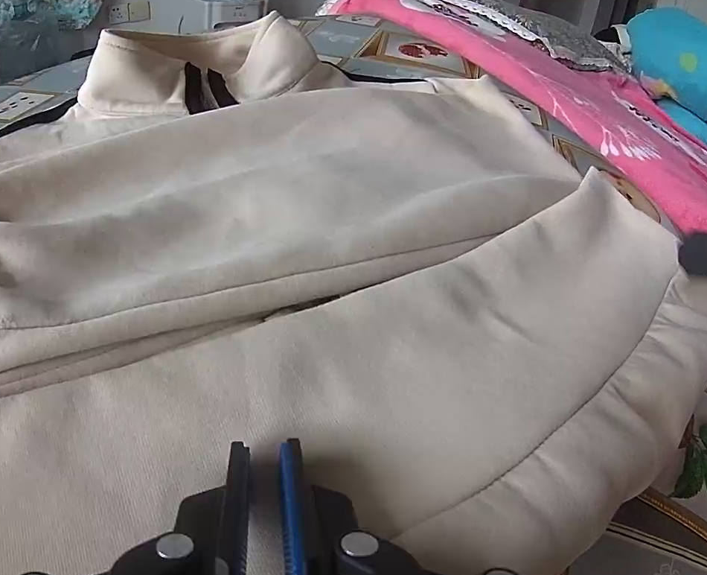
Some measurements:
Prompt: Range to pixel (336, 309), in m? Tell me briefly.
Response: Pixel (336, 309) sits 0.166 meters from the camera.

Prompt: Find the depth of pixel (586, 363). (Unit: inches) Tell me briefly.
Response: Measured from the camera, pixel (586, 363) is 7.0 inches away.

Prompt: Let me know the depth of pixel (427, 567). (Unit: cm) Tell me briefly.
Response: The z-distance from the camera to pixel (427, 567) is 10.7 centimeters.

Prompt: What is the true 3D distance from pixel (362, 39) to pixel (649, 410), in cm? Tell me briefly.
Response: As the crow flies, pixel (362, 39) to pixel (649, 410) is 51.9 centimeters.

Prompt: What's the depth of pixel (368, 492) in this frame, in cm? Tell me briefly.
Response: From the lens, pixel (368, 492) is about 12.0 centimeters away.

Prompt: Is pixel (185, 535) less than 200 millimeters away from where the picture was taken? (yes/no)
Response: yes

